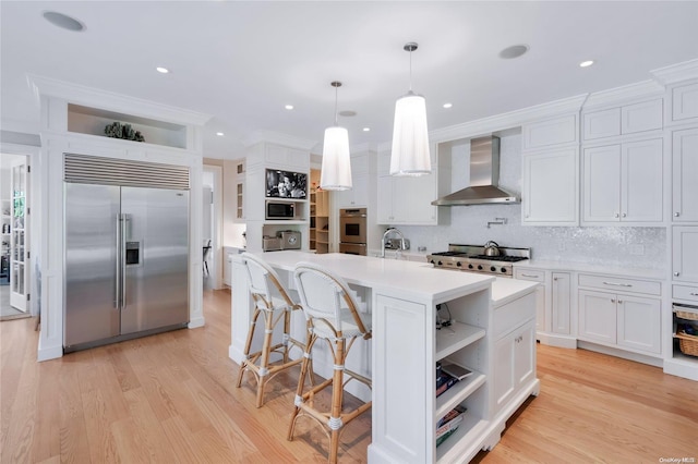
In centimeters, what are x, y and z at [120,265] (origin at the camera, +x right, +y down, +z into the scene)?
(-251, 36, 351)

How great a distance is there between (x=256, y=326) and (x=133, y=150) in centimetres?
246

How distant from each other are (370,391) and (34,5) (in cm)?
332

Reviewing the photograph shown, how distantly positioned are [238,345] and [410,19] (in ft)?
9.90

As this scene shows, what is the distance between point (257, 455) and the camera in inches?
72.0

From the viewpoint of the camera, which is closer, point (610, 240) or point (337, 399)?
point (337, 399)

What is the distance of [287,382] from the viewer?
8.73 feet

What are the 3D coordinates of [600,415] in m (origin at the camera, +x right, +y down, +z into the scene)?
(1.74, 1.27, 2.21)

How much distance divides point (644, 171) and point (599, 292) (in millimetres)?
1244

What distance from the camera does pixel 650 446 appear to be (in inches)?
75.2

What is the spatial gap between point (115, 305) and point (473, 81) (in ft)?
14.3

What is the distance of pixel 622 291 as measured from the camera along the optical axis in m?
3.07

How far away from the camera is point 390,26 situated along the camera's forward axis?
216 cm

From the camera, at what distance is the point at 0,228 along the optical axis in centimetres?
641

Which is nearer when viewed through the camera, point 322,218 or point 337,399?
point 337,399

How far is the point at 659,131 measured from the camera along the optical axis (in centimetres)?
300

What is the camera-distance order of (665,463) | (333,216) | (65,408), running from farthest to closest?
(333,216) → (65,408) → (665,463)

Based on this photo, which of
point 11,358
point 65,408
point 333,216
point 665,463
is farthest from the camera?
point 333,216

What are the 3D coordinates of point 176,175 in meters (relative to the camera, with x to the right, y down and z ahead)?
(-2.11, -0.69, 3.91)

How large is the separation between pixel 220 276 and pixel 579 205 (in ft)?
19.6

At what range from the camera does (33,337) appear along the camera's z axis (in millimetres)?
3709

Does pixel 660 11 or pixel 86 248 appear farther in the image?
pixel 86 248

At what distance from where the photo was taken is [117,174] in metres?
3.50
